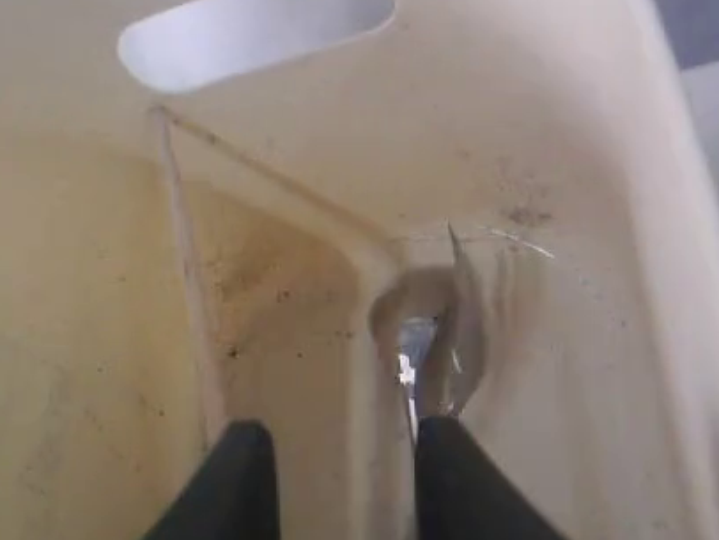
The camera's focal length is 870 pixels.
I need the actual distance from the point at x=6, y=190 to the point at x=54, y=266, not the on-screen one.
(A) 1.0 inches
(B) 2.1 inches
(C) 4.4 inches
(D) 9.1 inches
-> A
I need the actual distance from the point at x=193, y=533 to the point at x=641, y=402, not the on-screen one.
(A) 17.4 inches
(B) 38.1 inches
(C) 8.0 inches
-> C
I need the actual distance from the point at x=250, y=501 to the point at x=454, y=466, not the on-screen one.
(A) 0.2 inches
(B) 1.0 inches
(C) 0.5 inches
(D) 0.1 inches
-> B
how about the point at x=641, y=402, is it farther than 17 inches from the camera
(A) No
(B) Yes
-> A
